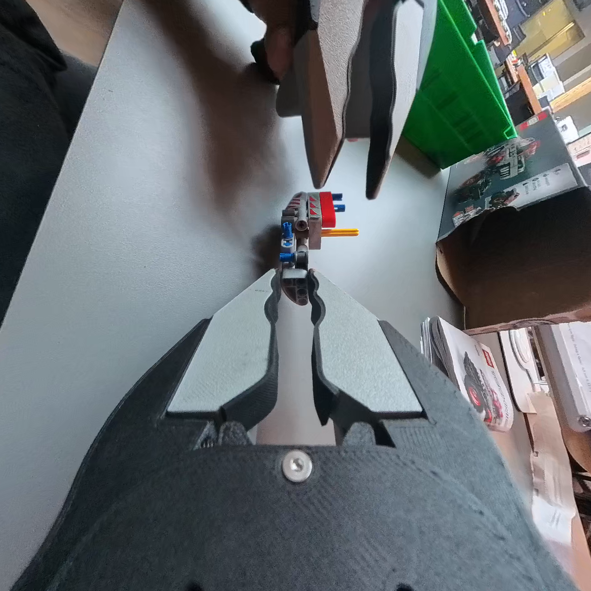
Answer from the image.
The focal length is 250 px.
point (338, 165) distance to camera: 25 centimeters
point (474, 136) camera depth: 38 centimeters
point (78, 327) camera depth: 10 centimeters
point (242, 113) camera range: 18 centimeters
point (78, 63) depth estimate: 15 centimeters
